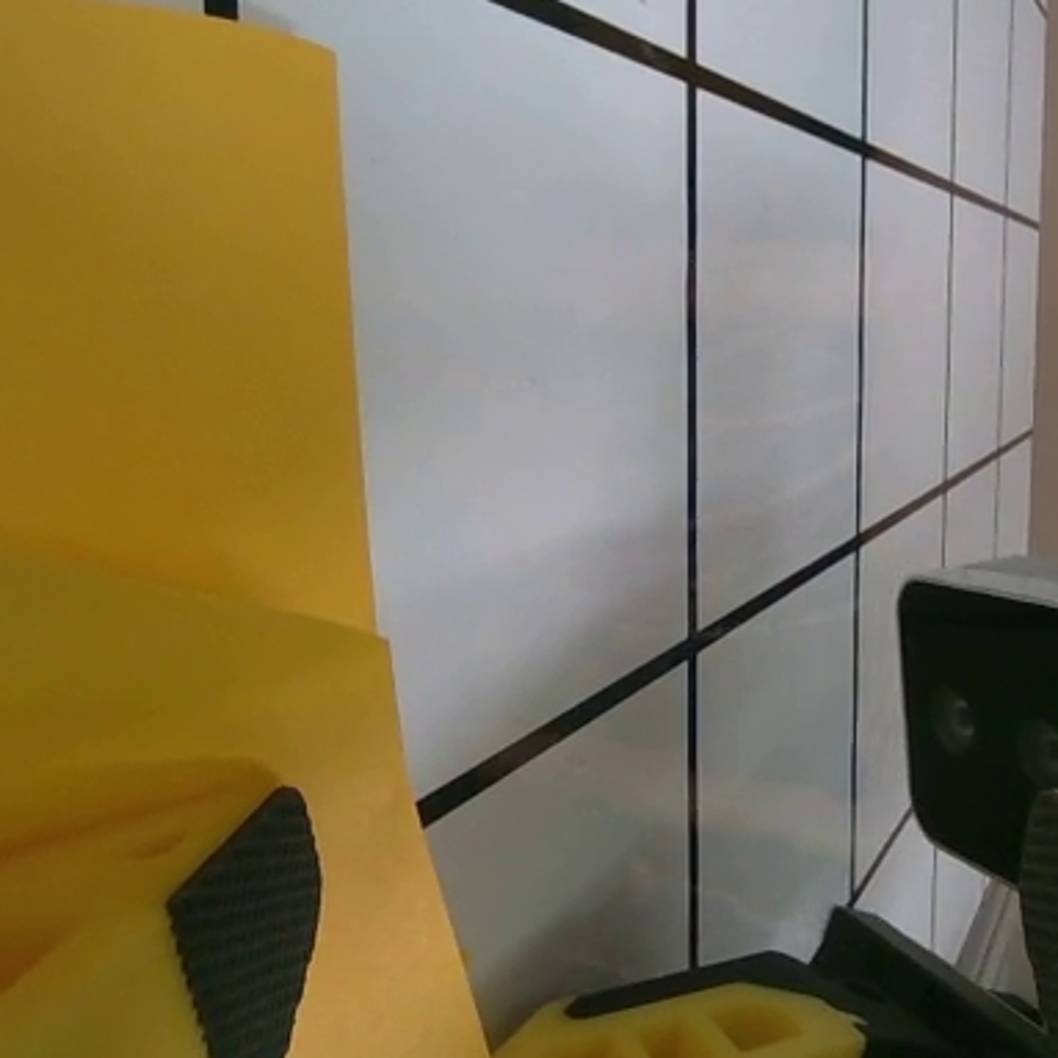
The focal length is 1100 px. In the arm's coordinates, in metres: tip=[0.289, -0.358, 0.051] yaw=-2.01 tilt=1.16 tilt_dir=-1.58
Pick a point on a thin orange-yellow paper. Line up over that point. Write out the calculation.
Thin orange-yellow paper: pixel (64, 261)
Going straight down, the gripper lands at: (352, 771)
Gap right in the image ≈ -0.027 m
Gap up in the image ≈ 0.048 m
Image right, in the arm's axes = (cos(yaw), sin(yaw)) = (cos(-2.01), sin(-2.01)) = (-0.425, -0.905)
Image up, in the arm's axes = (-sin(yaw), cos(yaw)) = (0.905, -0.425)
Move = gap right * image right + gap up * image up = -0.027 * (-0.425, -0.905) + 0.048 * (0.905, -0.425) = (0.055, 0.004) m
Target = tip + move = (0.289, -0.358) + (0.055, 0.004) = (0.344, -0.354) m
Length of the move = sqrt(0.055^2 + 0.004^2) = 0.055 m
Already lined up (within 0.02 m)? 0.055 >= 0.02, so no
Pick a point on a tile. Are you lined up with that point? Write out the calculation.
Tile: pixel (777, 261)
Going straight down, the gripper lands at: (352, 771)
Gap right in the image ≈ 0.134 m
Gap up in the image ≈ 0.062 m
Image right, in the arm's axes = (cos(yaw), sin(yaw)) = (cos(-2.01), sin(-2.01)) = (-0.425, -0.905)
Image up, in the arm's axes = (-sin(yaw), cos(yaw)) = (0.905, -0.425)
Move = gap right * image right + gap up * image up = 0.134 * (-0.425, -0.905) + 0.062 * (0.905, -0.425) = (-0.001, -0.148) m
Target = tip + move = (0.289, -0.358) + (-0.001, -0.148) = (0.288, -0.506) m
Length of the move = sqrt((-0.001)^2 + (-0.148)^2) = 0.148 m
Lined up (within 0.02 m)? 0.148 >= 0.02, so no
